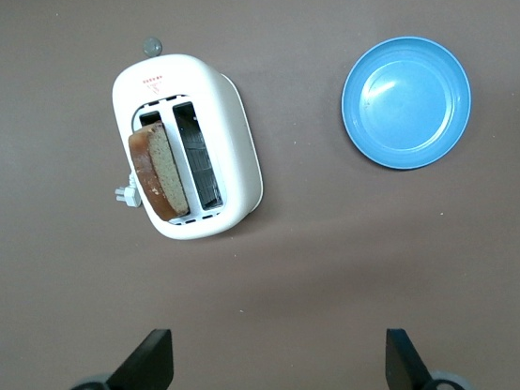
Query: To move the toaster farther from the middle of the picture, which way would it have to go, left or right?
A) left
B) right
Result: A)
Query: Relative to the toaster, is steering to the right a move toward or away from it?
A) toward
B) away from
Result: B)
